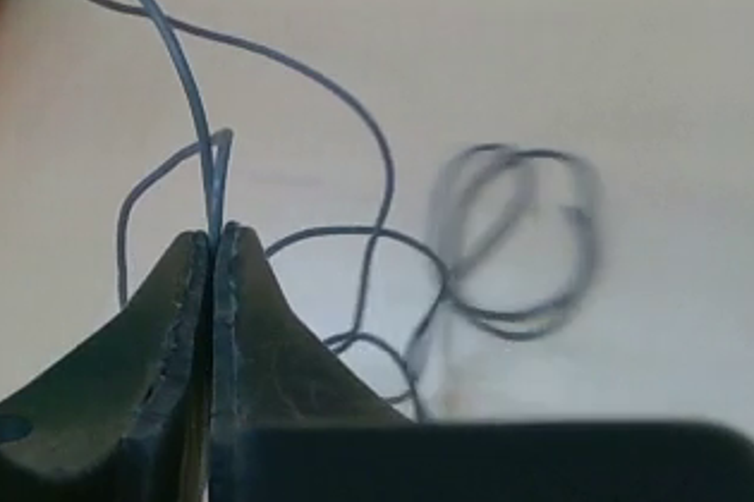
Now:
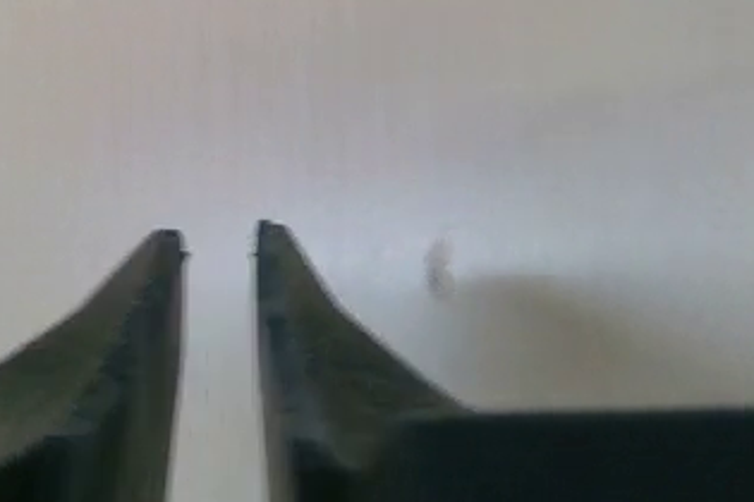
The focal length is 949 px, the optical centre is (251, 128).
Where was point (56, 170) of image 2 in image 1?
[230, 93]
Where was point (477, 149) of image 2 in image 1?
[575, 124]
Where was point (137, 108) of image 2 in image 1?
[307, 55]
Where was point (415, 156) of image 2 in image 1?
[525, 122]
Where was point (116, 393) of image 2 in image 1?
on the gripper
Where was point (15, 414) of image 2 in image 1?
on the gripper
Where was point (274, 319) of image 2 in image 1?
on the gripper
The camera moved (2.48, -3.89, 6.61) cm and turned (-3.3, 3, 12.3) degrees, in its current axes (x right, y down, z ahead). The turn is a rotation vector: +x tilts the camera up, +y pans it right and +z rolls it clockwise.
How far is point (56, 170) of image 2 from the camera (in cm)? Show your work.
In image 1: (230, 93)
Lens distortion: small
Corrected for the turn = (230, 93) rotated by (3.3, -3, -12.3) degrees = (167, 49)
Disparity in y = 49 - 170 = -121 px
Pixels from centre = 49 - 128 = -79 px
Depth = (focal length * move down - pixels from centre * move ahead) / disparity = (949 * (-3.89) - (-79) * 6.61) / (-121) = (-3691.61 - (-522.19)) / (-121) = -3169.42 / (-121) = 26.2 cm
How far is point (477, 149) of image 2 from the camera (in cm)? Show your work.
In image 1: (575, 124)
Lens distortion: small
Corrected for the turn = (575, 124) rotated by (3.3, -3, -12.3) degrees = (508, 7)
Disparity in y = 7 - 149 = -142 px
Pixels from centre = 7 - 128 = -121 px
Depth = (focal length * move down - pixels from centre * move ahead) / disparity = (949 * (-3.89) - (-121) * 6.61) / (-142) = (-3691.61 - (-799.81)) / (-142) = -2891.8 / (-142) = 20.4 cm
